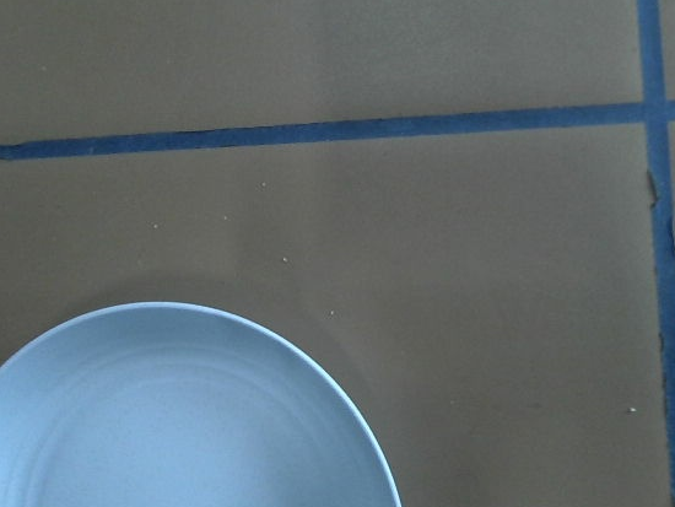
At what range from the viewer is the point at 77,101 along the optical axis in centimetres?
31.6

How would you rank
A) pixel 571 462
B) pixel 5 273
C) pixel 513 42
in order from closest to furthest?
1. pixel 571 462
2. pixel 513 42
3. pixel 5 273

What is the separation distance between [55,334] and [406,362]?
17.0cm

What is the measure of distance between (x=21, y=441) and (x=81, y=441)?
1.12 inches

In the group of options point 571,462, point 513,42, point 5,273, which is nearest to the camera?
point 571,462

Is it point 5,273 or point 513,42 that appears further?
point 5,273

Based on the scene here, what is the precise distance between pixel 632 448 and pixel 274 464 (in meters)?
0.17

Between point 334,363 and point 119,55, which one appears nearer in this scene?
point 334,363

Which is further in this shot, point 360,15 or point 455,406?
point 360,15

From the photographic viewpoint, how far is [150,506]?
28.6cm

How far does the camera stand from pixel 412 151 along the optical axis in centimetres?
28.8

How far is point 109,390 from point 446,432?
0.17m

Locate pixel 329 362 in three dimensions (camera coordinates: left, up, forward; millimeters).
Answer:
(4, -55, 286)

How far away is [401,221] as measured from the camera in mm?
286

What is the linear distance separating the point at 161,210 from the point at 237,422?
0.386 ft

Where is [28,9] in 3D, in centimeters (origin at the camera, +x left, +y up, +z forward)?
(17.4, 13.8, 32.6)

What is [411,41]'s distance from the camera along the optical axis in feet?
0.96

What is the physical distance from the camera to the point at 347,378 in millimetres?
283

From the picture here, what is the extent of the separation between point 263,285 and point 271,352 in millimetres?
39

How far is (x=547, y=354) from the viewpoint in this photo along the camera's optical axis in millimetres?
271

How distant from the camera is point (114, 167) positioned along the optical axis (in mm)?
310

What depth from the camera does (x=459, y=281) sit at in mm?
279

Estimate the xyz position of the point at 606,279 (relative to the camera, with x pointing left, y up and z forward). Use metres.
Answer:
(-0.130, -0.012, 0.270)
